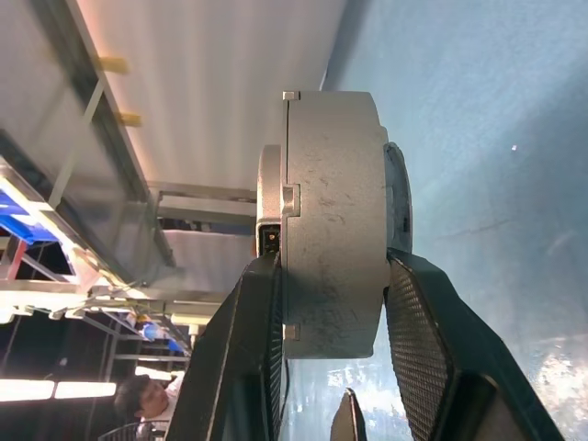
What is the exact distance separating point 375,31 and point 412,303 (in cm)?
43.8

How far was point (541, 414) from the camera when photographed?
0.054 meters

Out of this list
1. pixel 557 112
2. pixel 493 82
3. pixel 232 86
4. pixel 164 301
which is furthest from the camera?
pixel 164 301

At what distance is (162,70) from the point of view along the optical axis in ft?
2.525

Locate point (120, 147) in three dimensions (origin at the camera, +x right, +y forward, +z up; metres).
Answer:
(-0.395, 0.850, 0.168)

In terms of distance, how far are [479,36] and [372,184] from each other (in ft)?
0.616

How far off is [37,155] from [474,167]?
20.79 inches

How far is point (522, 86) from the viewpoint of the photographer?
0.583 ft

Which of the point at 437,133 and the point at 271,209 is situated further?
the point at 437,133

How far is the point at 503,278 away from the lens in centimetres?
17.6

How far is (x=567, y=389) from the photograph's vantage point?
0.138m

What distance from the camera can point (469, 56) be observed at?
8.86 inches

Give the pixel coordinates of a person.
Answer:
(148, 401)

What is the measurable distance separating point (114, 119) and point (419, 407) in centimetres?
86.2

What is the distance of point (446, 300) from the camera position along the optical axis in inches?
2.77

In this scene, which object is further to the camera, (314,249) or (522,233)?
(522,233)

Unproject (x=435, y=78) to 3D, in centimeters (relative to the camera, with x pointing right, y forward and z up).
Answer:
(10.7, 26.5, 10.3)

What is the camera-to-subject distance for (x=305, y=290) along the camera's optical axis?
0.296 ft
